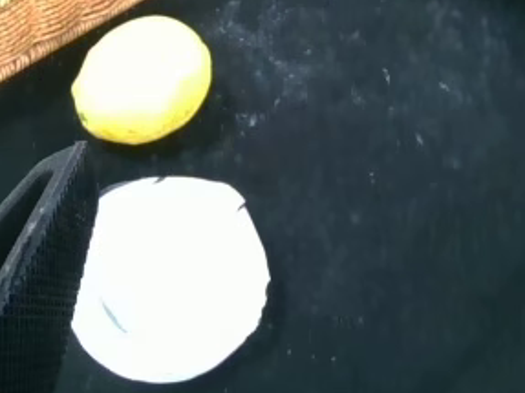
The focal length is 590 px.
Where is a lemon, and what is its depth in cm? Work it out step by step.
Location: (145, 75)
Edge pixels: (79, 112), (208, 48)
Span in pixels = √((208 − 79)² + (112 − 48)²) = 144 px
Actual span ≈ 7.9 cm
Depth = focal length × actual span ÷ span in pixels = 590 × 7.9 ÷ 144 = 32.4 cm
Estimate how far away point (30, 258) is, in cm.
9.1
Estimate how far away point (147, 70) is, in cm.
31.4
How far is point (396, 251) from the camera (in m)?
0.354
